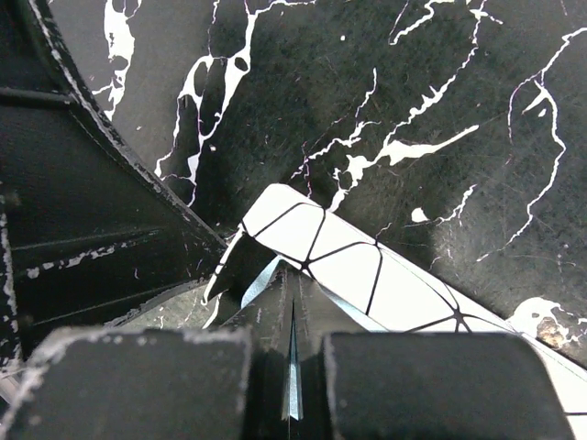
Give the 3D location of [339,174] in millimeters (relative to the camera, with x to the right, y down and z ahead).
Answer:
(17, -20, 147)

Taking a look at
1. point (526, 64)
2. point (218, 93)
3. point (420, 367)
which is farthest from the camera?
point (218, 93)

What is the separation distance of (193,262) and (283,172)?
2.07 inches

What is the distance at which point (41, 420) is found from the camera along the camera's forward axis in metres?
0.029

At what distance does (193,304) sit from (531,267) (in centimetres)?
14.2

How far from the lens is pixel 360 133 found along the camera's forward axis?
5.64 inches

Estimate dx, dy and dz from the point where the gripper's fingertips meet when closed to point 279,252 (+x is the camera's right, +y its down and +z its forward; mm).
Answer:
(-4, -10, -26)

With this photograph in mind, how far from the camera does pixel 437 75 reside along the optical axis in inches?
5.30

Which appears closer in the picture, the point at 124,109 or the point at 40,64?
the point at 40,64

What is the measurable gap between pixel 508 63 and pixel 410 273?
0.084 metres

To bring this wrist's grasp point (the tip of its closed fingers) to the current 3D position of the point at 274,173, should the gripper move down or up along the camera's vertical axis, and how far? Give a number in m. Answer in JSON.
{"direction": "up", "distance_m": 0.041}

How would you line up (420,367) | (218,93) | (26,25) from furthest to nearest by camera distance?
1. (218,93)
2. (26,25)
3. (420,367)

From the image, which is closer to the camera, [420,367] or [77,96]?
[420,367]

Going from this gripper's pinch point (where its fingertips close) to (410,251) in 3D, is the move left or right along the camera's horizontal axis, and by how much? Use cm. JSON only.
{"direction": "right", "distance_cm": 4.7}

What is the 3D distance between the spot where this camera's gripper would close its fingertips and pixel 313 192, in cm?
3.3

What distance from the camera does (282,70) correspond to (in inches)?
5.85

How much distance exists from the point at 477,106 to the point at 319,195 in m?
0.068

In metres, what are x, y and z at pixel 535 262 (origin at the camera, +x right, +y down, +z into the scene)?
(0.088, 0.014, 0.132)

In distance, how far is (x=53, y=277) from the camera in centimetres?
9.3

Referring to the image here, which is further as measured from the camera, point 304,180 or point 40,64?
point 304,180

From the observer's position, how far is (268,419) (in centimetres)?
5.4

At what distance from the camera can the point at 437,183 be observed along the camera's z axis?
0.138 m

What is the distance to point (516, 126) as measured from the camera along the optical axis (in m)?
0.130

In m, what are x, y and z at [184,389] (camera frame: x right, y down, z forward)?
(-0.010, 0.014, 0.031)

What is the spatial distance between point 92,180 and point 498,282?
14.2cm

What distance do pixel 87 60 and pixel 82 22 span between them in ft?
0.058

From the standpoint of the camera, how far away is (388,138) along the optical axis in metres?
0.141
